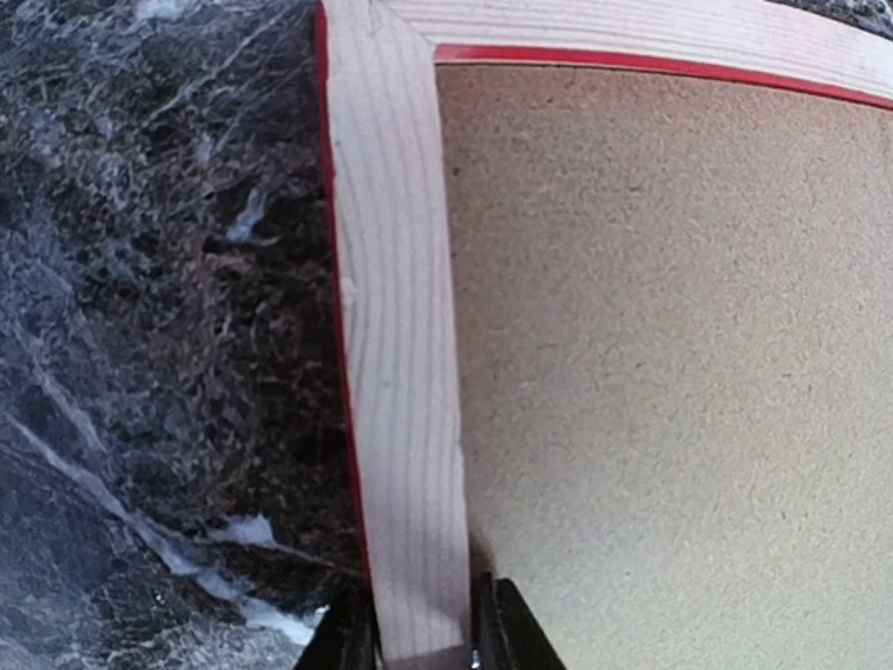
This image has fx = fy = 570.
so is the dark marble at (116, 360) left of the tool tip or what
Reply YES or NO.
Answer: YES
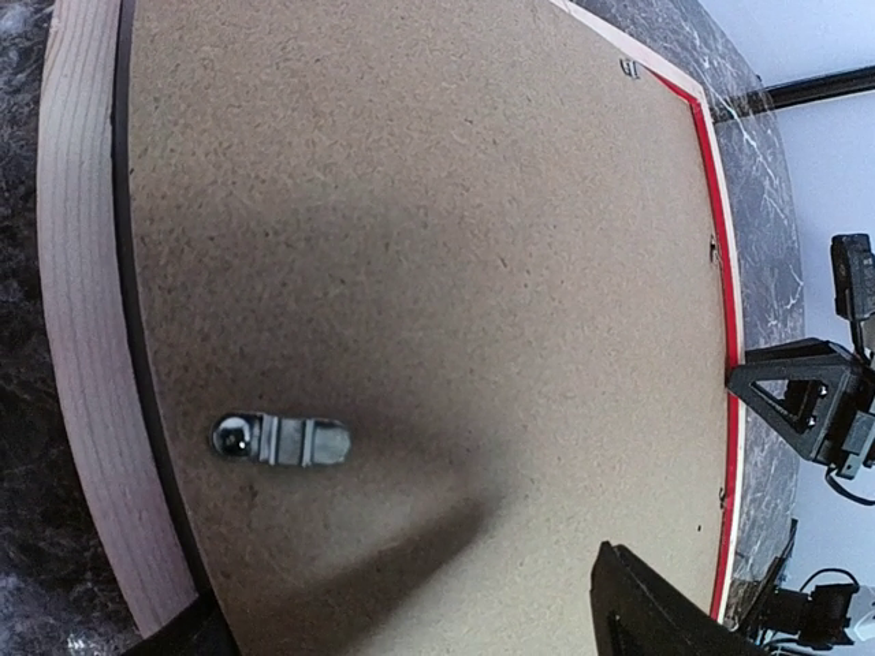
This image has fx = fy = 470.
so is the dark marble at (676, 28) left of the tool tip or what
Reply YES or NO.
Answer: NO
